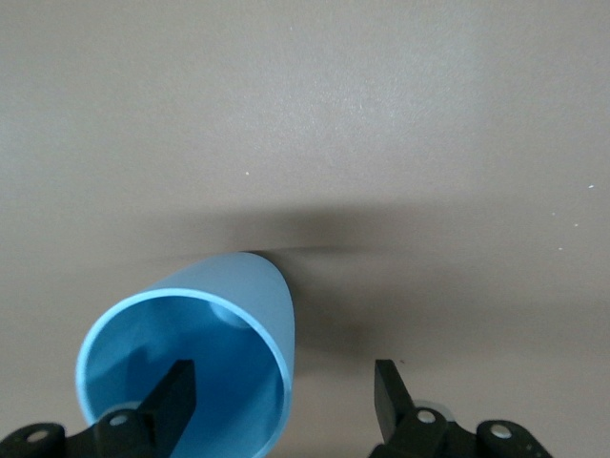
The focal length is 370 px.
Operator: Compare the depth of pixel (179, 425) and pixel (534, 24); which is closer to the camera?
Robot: Pixel (179, 425) is closer to the camera.
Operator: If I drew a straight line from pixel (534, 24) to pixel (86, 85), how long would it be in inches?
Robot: I'd say 10.1 inches.
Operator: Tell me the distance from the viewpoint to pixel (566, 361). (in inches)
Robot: Roughly 9.4 inches from the viewpoint.
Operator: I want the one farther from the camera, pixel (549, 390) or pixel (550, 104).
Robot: Pixel (549, 390).
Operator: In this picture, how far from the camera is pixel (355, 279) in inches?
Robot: I'd estimate 9.2 inches.
